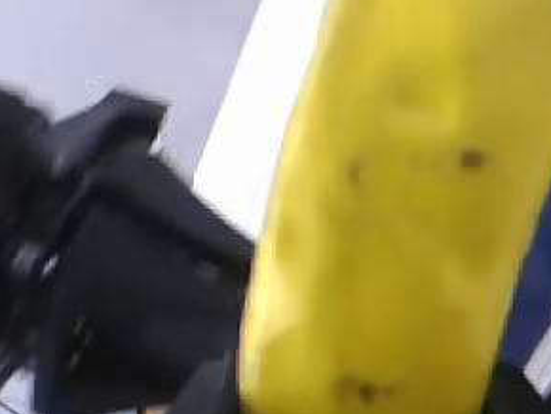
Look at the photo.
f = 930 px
Estimate depth: the banana at <417, 223>.
=> ~9.0 cm
How far away from the viewer does pixel <318, 116> sit?
=> ~9.0 cm
What is the distance between the camera and pixel <468, 211>?
=> ~9.0 cm
